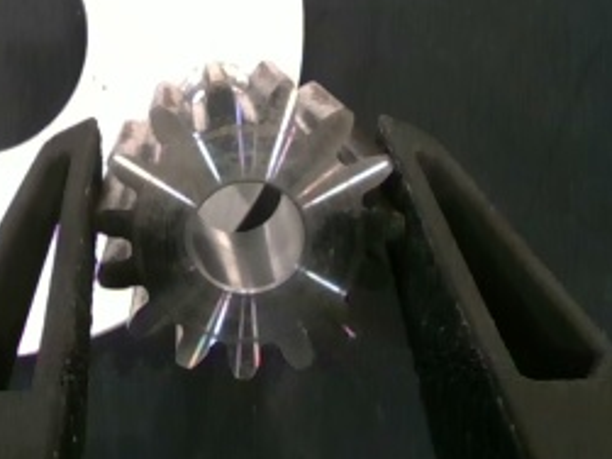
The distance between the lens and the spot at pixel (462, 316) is 3.5 inches.
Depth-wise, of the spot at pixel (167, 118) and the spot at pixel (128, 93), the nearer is the spot at pixel (167, 118).
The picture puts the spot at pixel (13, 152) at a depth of 6.2 inches.
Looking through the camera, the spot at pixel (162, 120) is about 4.1 inches away.
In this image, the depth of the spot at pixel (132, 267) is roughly 4.3 inches.
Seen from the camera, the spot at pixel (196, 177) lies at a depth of 4.1 inches.
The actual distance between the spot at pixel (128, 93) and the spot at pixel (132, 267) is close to 2.4 inches.
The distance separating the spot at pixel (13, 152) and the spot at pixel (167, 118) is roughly 2.7 inches.
